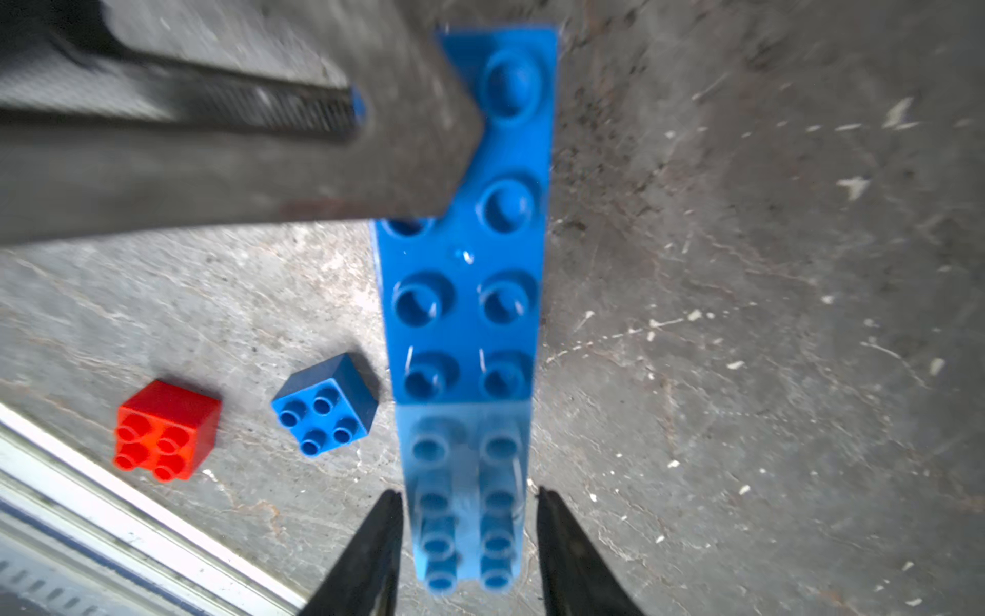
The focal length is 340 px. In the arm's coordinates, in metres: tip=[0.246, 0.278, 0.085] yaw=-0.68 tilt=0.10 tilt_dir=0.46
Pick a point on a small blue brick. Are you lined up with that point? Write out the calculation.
Small blue brick: at (323, 405)
Where the gripper would land: (477, 505)
Offset right in the image ≈ -0.063 m
Offset up in the image ≈ -0.008 m, ignoring height (the point only appears above the landing spot because of the viewpoint)
Image right, in the arm's axes = (cos(yaw), sin(yaw)) = (cos(-0.68), sin(-0.68)) = (0.778, -0.629)
Image up, in the arm's axes = (-sin(yaw), cos(yaw)) = (0.629, 0.778)
Move = offset right × image right + offset up × image up = -0.063 × (0.778, -0.629) + (-0.008) × (0.629, 0.778) = (-0.054, 0.033) m
Goal = tip + move = (0.246, 0.278) + (-0.054, 0.033) = (0.192, 0.311) m
Distance to move = √((-0.054)² + 0.033²) = 0.063 m
Lined up (within 0.02 m)? 0.063 ≥ 0.02, so no
